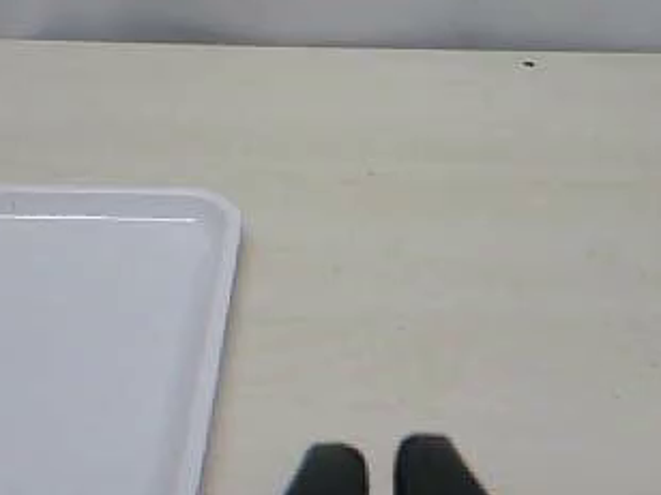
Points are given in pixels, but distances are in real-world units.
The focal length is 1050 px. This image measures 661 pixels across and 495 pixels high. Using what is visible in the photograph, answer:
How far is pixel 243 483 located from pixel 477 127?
30.9 centimetres

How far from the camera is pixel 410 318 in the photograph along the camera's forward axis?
46.8cm

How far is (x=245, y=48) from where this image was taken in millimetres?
715

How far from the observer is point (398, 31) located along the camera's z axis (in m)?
0.72

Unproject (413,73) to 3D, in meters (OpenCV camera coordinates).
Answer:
(0.053, -0.112, 0.684)

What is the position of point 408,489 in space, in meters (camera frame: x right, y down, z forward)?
(0.007, 0.023, 0.100)

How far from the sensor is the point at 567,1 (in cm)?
70.1

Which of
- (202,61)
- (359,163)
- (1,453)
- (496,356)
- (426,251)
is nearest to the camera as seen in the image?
(1,453)

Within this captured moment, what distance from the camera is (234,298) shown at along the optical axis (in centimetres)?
47.9

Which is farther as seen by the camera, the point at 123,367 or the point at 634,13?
the point at 634,13

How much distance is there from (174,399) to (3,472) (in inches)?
2.76

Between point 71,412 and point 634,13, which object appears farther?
point 634,13

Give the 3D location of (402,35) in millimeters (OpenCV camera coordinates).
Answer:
(49, -145, 723)

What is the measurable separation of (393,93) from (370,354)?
0.26 metres

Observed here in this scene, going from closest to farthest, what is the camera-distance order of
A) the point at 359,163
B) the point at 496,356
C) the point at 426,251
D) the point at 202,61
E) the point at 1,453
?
1. the point at 1,453
2. the point at 496,356
3. the point at 426,251
4. the point at 359,163
5. the point at 202,61

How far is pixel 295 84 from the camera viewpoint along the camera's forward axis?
26.41 inches

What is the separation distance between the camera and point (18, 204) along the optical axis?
53.6 centimetres

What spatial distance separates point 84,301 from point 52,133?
17.1cm

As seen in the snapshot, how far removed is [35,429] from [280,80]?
0.33m

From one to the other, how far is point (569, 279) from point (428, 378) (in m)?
0.10

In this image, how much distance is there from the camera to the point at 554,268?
1.647 feet

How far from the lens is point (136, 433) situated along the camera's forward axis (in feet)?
1.33

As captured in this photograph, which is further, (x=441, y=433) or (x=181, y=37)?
(x=181, y=37)
